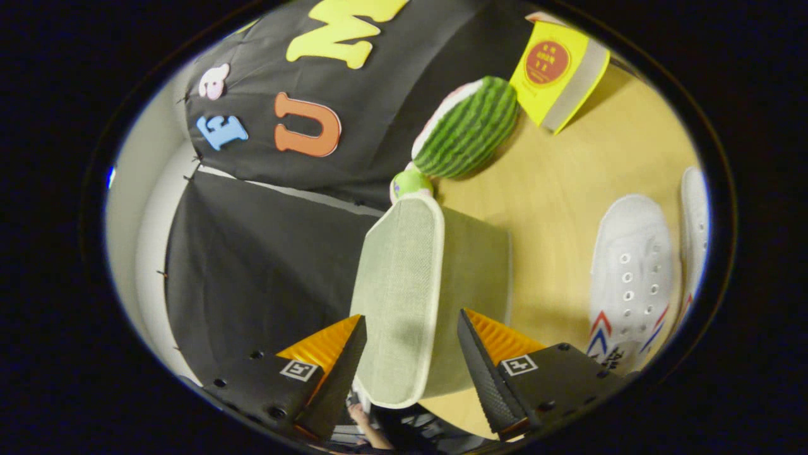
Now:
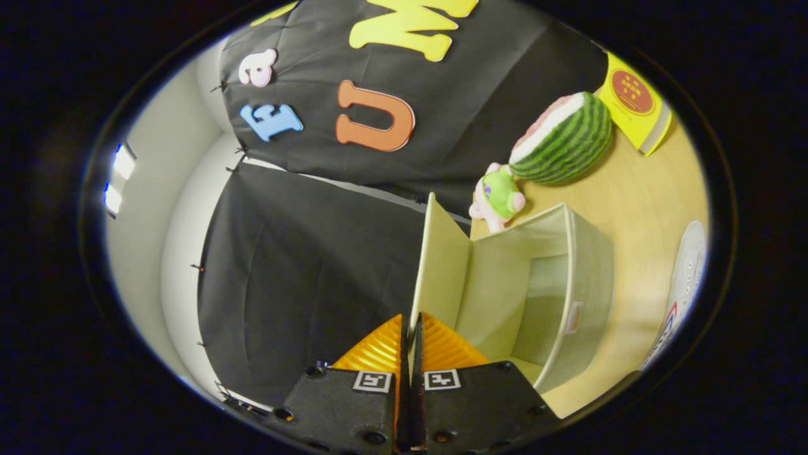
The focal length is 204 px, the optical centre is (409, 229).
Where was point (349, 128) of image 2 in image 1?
[285, 136]
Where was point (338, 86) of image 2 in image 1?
[274, 98]
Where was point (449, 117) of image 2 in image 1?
[370, 121]
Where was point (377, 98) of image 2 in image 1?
[307, 107]
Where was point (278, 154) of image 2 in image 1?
[227, 162]
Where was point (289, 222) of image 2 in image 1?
[239, 227]
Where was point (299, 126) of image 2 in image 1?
[244, 136]
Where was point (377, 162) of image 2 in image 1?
[312, 167]
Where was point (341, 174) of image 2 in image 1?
[282, 180]
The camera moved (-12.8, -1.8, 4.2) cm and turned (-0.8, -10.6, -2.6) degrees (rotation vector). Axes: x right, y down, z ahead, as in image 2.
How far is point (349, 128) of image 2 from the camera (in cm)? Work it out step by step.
Same point in image 1: (285, 136)
Lens distortion: too large to triangulate
Depth: about 65.1 cm
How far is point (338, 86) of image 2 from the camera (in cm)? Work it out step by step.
Same point in image 1: (274, 98)
Lens distortion: too large to triangulate
Depth: about 47.2 cm
